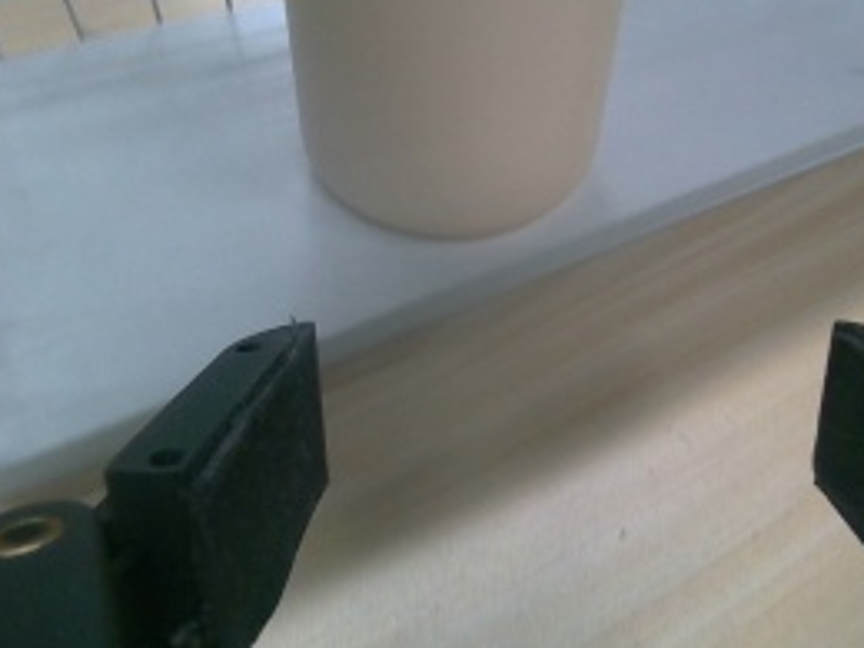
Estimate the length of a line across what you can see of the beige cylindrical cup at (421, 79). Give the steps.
Physical size ≈ 7.8 cm
Edge pixels: (297, 79), (606, 79)
Size in the image = 606 - 297 = 309 px
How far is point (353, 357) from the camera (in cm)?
19.0
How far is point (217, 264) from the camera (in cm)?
18.7
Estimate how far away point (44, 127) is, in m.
0.213
